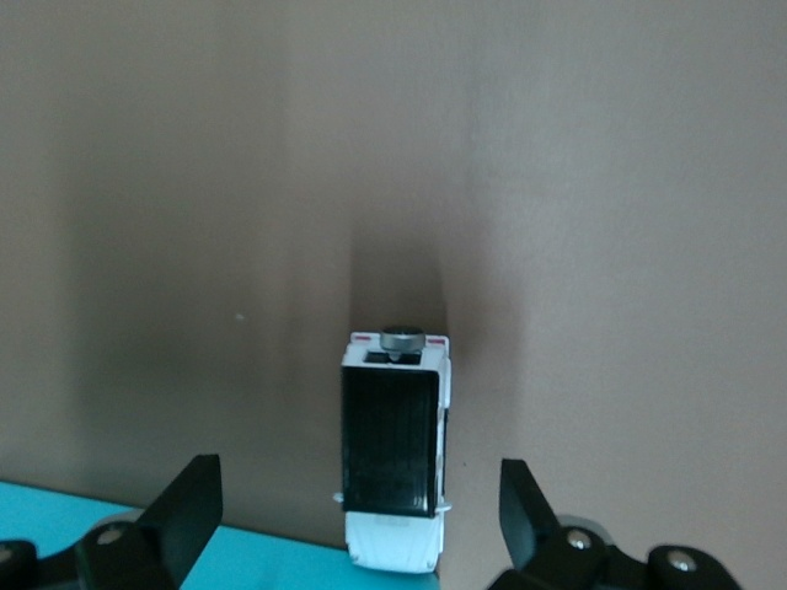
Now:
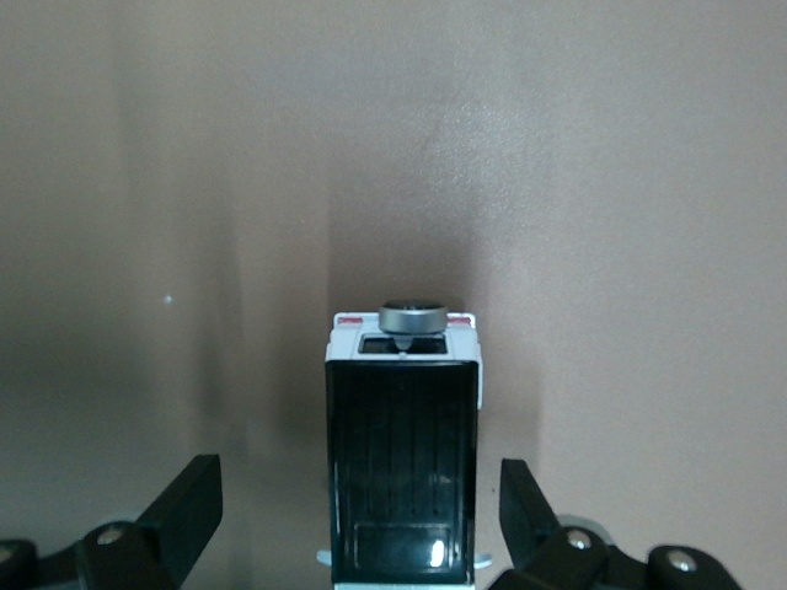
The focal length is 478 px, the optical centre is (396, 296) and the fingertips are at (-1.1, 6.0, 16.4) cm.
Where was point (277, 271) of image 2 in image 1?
[313, 298]
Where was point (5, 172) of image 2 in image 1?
[134, 229]
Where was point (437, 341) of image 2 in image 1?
[416, 356]
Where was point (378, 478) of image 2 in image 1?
[372, 443]
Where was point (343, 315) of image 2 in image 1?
[357, 334]
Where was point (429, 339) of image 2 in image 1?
[412, 354]
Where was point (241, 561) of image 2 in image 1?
[283, 492]
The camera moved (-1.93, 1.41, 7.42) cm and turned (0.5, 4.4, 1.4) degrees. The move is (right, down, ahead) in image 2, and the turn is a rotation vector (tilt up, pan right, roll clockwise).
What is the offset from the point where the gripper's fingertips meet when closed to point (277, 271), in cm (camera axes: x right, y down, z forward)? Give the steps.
Match in image 1: (313, 298)
Lens distortion: small
Without the rotation = (313, 298) rotated by (-0.5, -4.4, -1.4) degrees = (275, 305)
Shift in y = 305 - 271 = 34 px
Pixels from centre = 305 - 296 = 9 px
Depth = (focal length * move down - pixels from centre * move ahead) / shift = (478 * 1.41 - 9 * 7.42) / 34 = (673.98 - 66.78) / 34 = 607.2 / 34 = 17.9 cm
Right of the camera = (x - centre x) * depth / focal length = (277 - 396) * 17.9 / 478 = -4.5 cm
Down from the camera = (y - centre y) * depth / focal length = (271 - 296) * 17.9 / 478 = -0.9 cm
Offset = (right, down, depth) - fingertips = (-4.5, -0.9, 17.9) - (-1.1, 6.0, 16.4) = (-3.4, -6.9, 1.5) cm
Between the fingers? no
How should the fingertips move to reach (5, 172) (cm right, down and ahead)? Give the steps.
Match in image 1: (134, 229)
Lens distortion: small
Without the rotation = (134, 229) rotated by (-0.5, -4.4, -1.4) degrees = (83, 237)
Shift in x = 83 - 5 = 78 px
Pixels from centre = 83 - 396 = -313 px
Depth = (focal length * move right - pixels from centre * move ahead) / shift = (478 * (-1.93) - (-313) * 7.42) / 78 = (-922.54 - (-2322.46)) / 78 = 1399.92 / 78 = 17.9 cm
Right of the camera: about -14.8 cm
Down from the camera: about -4.7 cm
Offset = (right, down, depth) - fingertips = (-14.8, -4.7, 17.9) - (-1.1, 6.0, 16.4) = (-13.7, -10.7, 1.5) cm
Between the fingers? no
